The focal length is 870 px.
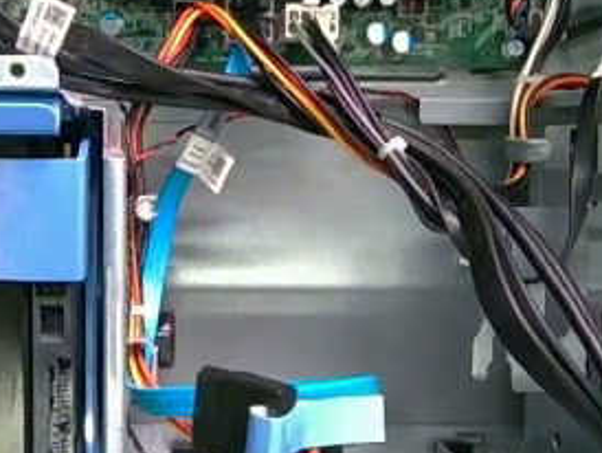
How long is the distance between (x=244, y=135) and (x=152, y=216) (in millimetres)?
88

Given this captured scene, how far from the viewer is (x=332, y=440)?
0.190m

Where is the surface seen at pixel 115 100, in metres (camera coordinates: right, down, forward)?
(-0.057, -0.039, 0.260)

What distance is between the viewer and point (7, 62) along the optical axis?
174 millimetres

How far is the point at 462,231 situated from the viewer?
269 mm

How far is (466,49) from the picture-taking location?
335mm

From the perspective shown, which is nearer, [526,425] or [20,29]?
[20,29]

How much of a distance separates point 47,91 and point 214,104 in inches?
3.80

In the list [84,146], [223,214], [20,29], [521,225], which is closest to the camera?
[84,146]

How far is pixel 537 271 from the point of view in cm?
25.9

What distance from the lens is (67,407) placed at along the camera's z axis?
0.190 m

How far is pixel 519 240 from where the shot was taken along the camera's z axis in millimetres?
265

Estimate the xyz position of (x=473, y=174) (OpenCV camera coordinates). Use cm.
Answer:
(5.1, -1.6, 27.8)

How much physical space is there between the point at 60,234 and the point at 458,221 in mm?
133

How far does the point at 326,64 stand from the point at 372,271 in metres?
0.103

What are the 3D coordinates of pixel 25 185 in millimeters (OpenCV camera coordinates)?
(-58, -8, 178)

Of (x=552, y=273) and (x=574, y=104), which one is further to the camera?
(x=574, y=104)

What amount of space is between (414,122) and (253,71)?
0.088 m

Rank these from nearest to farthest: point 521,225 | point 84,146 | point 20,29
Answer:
point 84,146 → point 20,29 → point 521,225

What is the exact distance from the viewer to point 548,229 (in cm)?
30.2

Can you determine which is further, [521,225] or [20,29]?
[521,225]

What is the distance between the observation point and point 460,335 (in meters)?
0.362

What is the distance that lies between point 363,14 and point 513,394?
0.161 meters
